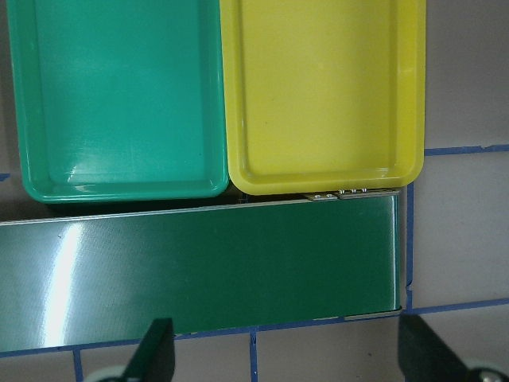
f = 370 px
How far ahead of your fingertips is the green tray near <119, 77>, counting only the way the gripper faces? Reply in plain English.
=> 32.5 centimetres along the approach axis.
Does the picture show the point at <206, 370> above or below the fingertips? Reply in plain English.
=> In the picture, the point at <206, 370> is below the fingertips.
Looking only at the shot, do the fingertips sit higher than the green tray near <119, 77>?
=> No.
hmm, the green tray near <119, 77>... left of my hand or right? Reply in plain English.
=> Pretty sure it's left.
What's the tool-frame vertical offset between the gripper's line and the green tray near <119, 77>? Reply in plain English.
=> Moving 16.6 centimetres up aligns it.
